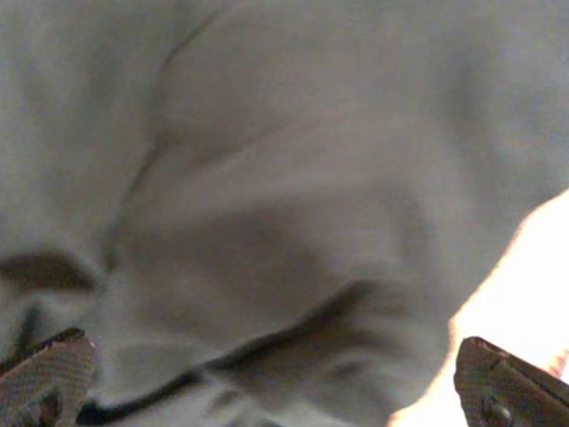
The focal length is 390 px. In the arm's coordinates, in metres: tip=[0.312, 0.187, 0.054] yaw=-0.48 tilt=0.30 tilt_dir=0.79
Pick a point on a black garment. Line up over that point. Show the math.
Black garment: pixel (228, 182)
Where the gripper would land: (261, 285)
Gap right in the picture: about -0.011 m
Gap up in the picture: about 0.037 m
Picture right, in the arm's axes = (cos(yaw), sin(yaw)) = (cos(-0.48), sin(-0.48)) = (0.887, -0.462)
Picture up, in the arm's axes = (-sin(yaw), cos(yaw)) = (0.462, 0.887)
Move = gap right * picture right + gap up * picture up = -0.011 * (0.887, -0.462) + 0.037 * (0.462, 0.887) = (0.007, 0.038) m
Goal = tip + move = (0.312, 0.187) + (0.007, 0.038) = (0.319, 0.225) m
Length of the move = sqrt(0.007^2 + 0.038^2) = 0.039 m
Already lined up (within 0.02 m)? 0.039 >= 0.02, so no
